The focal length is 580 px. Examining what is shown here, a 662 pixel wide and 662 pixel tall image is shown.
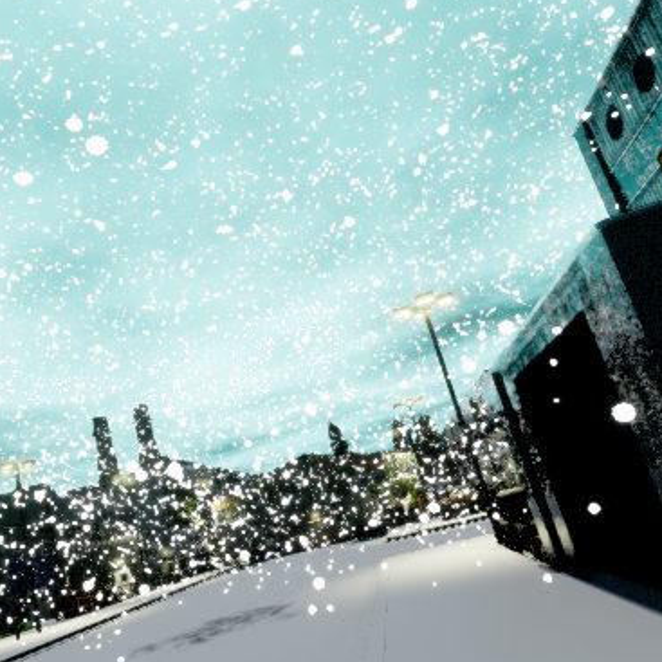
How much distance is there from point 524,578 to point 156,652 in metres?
10.7

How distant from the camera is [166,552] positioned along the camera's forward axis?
49.9 meters

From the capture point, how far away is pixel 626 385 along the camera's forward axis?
8470 millimetres

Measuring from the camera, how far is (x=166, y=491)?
6478 cm

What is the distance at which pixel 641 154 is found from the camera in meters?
22.9

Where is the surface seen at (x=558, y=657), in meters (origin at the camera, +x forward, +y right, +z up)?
(7.54, 2.87, -4.24)

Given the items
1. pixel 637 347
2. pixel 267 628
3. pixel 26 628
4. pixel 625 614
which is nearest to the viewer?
pixel 637 347

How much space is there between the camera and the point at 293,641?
43.8 feet

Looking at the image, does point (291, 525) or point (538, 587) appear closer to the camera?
point (538, 587)

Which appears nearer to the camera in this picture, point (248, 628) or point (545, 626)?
point (545, 626)

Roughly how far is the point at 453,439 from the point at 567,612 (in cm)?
7310

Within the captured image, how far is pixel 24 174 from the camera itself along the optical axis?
4591 mm

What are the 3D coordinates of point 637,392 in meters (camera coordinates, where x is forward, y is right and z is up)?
(7.70, 3.66, -0.82)

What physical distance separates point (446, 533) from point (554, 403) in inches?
993

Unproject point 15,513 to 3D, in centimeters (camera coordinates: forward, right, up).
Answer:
(4198, -2554, -1475)

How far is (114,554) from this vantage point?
4543 centimetres

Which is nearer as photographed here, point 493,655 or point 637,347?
point 637,347

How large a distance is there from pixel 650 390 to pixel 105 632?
25.8 m

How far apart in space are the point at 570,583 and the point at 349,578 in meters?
14.0

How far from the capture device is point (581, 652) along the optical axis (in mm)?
7568

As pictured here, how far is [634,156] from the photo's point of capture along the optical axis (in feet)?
76.7

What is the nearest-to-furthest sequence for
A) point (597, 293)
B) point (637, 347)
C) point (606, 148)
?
point (637, 347), point (597, 293), point (606, 148)

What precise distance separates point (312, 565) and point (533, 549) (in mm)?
22292
